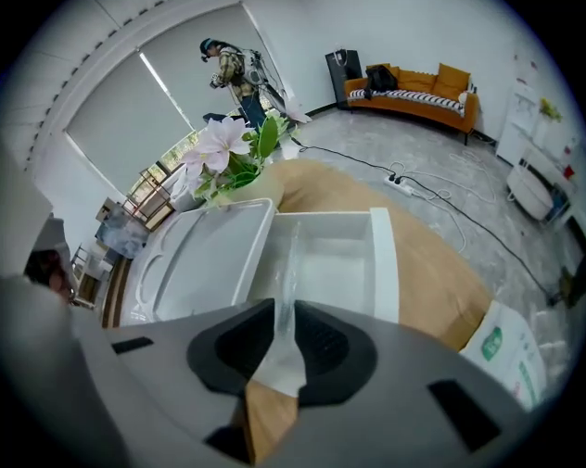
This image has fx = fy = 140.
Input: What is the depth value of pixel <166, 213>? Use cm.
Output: 194.4 centimetres
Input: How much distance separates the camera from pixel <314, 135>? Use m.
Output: 1.622 metres
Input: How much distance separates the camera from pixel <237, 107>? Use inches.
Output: 71.9 inches
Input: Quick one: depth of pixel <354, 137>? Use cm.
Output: 128.6 centimetres
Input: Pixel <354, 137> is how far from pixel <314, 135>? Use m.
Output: 0.569 metres
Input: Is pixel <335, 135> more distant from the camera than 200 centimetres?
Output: No
